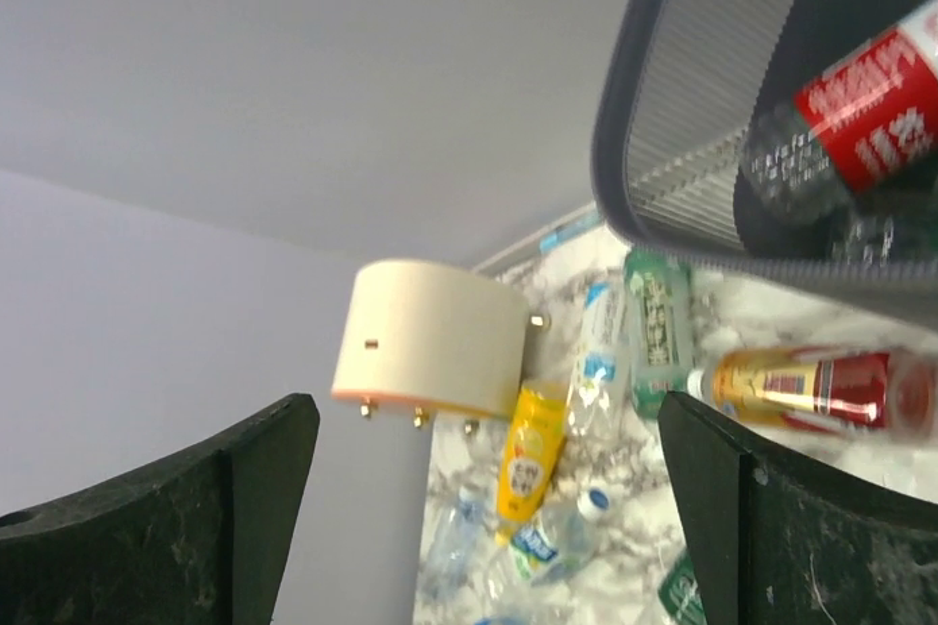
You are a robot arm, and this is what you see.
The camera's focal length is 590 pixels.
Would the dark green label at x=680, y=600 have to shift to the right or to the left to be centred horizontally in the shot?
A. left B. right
A
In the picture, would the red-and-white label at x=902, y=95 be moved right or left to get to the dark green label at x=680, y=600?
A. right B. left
B
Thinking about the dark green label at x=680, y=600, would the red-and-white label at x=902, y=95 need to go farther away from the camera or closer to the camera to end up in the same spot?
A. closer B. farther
B
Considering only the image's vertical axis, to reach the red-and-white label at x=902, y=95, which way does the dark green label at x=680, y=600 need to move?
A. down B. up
B
